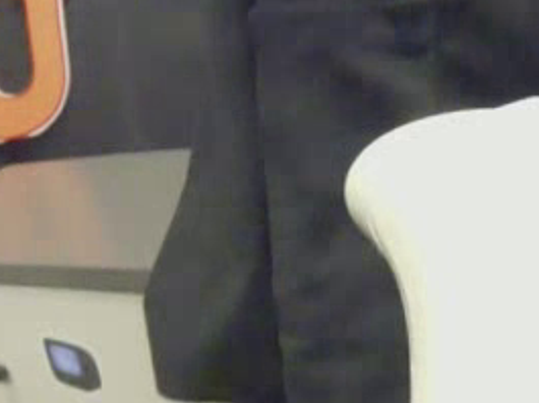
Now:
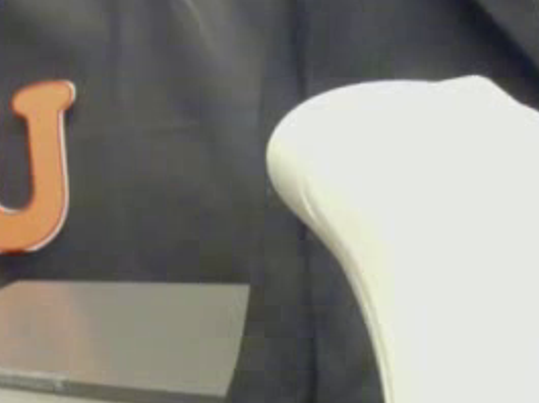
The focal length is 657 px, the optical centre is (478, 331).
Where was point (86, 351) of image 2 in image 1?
[23, 230]
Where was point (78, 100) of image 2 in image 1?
out of view
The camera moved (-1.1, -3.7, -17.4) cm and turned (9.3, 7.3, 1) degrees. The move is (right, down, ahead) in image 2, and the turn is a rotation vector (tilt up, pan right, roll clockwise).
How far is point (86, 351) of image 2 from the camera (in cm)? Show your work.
Same point in image 1: (23, 230)
Lens distortion: too large to triangulate
Depth ~ 50.3 cm
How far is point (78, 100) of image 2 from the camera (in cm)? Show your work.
Same point in image 1: out of view, so can't triangulate
Depth ~ 78.0 cm
